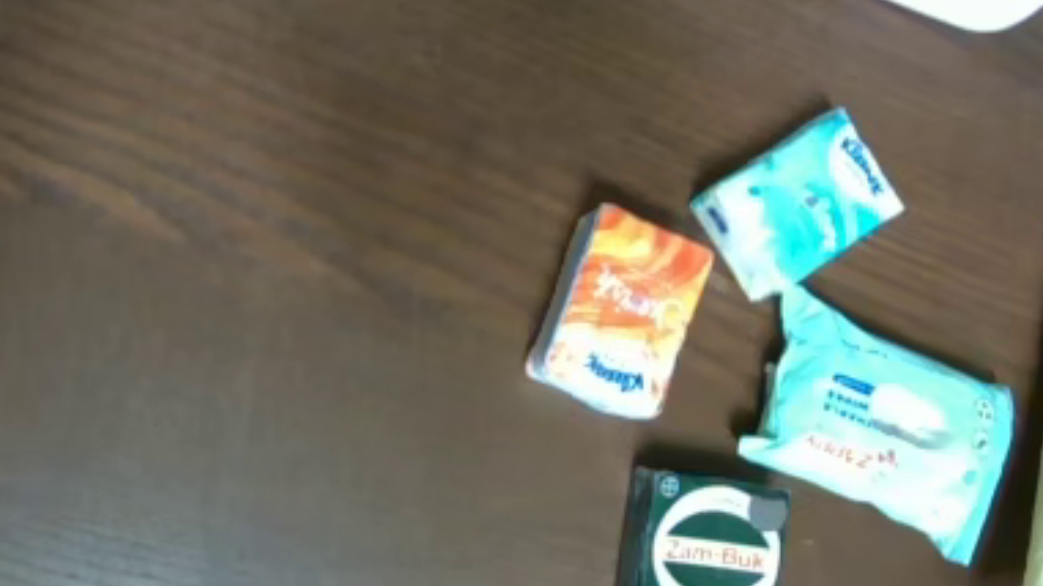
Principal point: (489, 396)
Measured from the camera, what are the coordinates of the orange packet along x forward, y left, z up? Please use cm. (35.1, -5.6, 4.8)
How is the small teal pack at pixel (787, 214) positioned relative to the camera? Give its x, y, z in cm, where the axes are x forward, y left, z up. (36.7, -12.2, 7.5)
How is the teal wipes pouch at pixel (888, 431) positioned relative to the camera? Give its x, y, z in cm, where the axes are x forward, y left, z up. (37.0, -16.5, -1.5)
